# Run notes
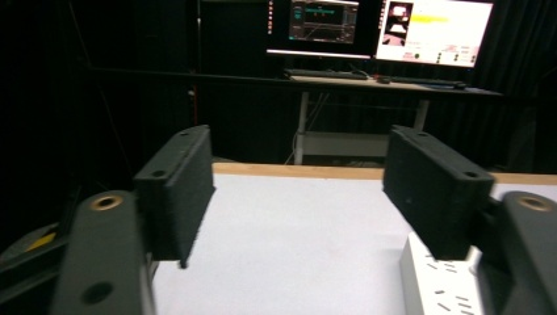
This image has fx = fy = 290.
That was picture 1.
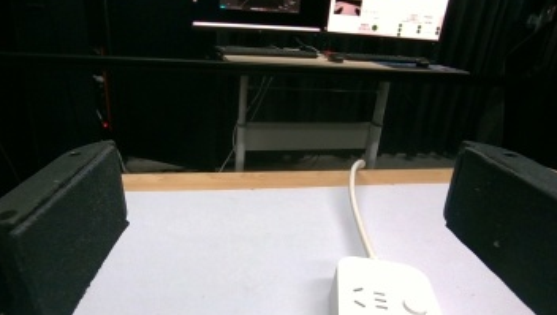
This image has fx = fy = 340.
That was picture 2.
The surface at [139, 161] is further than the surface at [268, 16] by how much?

396 millimeters

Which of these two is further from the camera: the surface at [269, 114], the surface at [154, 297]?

the surface at [269, 114]

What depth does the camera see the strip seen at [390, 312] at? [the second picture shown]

226 millimeters

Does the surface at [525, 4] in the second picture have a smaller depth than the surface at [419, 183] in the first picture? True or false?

false

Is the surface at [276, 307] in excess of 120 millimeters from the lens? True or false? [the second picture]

true

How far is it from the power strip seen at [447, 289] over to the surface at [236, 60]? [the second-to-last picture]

1847 millimeters

